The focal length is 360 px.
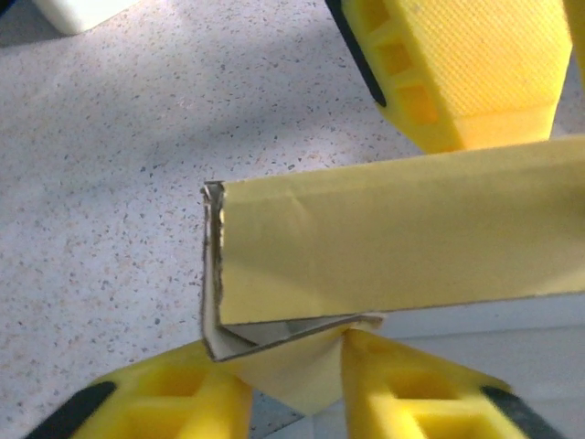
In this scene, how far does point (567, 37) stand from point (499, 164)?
0.043 m

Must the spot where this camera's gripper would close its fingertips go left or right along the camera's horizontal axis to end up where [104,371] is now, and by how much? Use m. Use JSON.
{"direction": "left", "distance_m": 0.100}

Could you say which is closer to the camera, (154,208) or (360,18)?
(360,18)

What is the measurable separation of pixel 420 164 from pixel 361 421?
0.163ft

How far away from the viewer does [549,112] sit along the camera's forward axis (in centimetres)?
8.0

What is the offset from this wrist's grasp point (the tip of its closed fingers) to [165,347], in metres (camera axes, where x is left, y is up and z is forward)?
(0.068, -0.034, 0.095)

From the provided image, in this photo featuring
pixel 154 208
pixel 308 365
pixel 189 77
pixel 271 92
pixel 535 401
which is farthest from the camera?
pixel 189 77

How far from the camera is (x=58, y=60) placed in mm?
330

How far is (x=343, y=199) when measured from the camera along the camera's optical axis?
2.49 inches

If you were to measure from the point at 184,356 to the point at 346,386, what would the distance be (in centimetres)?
3.9

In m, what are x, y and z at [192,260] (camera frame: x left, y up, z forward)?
(0.059, -0.024, 0.210)

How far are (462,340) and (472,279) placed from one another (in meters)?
0.131

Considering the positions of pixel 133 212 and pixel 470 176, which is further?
pixel 133 212

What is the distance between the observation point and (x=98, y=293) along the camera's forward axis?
209 millimetres

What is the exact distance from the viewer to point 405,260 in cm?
5.8

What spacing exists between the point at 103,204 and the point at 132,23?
208 mm

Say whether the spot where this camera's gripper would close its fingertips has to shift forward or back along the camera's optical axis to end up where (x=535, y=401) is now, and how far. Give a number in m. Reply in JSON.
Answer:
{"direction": "forward", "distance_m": 0.059}

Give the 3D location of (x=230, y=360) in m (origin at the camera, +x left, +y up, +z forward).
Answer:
(0.010, -0.024, 0.060)

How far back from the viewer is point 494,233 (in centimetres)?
5.7

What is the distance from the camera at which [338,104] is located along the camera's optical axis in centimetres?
25.1

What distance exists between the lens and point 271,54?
288 millimetres

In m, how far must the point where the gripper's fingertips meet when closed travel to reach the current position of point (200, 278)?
0.123

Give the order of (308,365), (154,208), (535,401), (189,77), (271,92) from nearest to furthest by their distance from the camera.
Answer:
(308,365)
(535,401)
(154,208)
(271,92)
(189,77)

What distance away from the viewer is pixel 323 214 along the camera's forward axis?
0.063 m

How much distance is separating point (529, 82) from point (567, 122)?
0.598 feet

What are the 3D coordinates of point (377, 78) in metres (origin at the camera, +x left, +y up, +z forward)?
(-0.021, 0.036, 0.090)

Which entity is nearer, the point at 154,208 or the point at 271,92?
the point at 154,208
